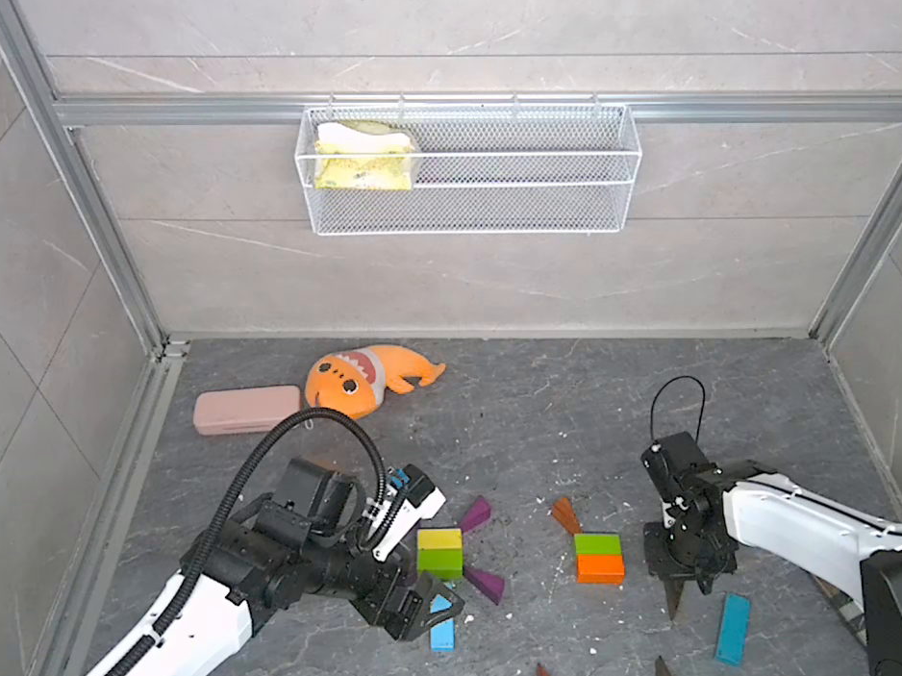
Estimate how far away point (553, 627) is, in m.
0.901
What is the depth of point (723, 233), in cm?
110.4
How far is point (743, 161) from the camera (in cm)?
101.7
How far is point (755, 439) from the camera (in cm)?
109.4
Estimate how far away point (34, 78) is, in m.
0.885
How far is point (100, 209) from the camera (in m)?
1.039
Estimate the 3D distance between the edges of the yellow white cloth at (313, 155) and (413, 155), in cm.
12.6
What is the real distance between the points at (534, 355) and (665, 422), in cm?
24.6
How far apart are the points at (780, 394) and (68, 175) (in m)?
1.137
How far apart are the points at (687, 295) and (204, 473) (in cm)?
83.7
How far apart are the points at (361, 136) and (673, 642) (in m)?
0.750
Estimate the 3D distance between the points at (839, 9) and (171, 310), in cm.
108.5
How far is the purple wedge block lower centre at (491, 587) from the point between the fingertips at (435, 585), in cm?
18.9
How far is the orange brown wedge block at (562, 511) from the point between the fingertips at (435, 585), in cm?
29.6
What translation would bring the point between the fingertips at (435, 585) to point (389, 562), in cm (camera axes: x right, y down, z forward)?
-4.0, -4.7, -9.2
